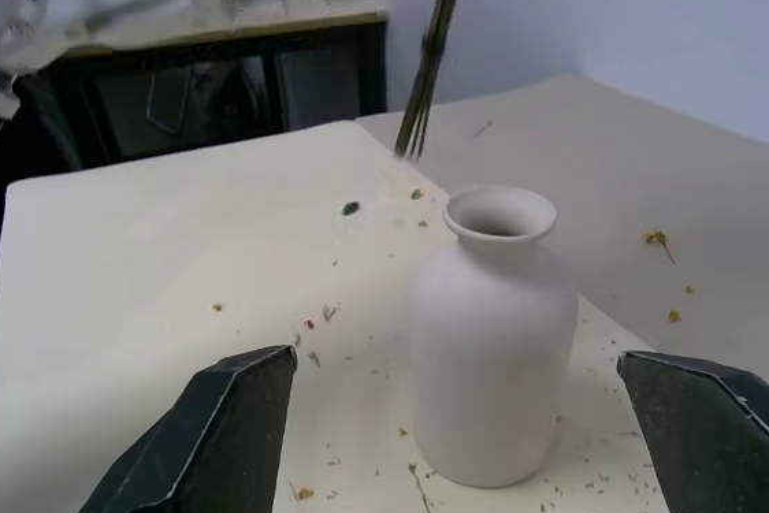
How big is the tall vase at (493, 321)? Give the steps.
True size ≈ 14.5 cm
Edge pixels: (488, 486), (498, 187)
Size in the image = √((498 - 488)² + (486 - 187)²) = 299 px
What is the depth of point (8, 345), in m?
0.362
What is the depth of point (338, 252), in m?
0.458
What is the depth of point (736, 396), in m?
0.072
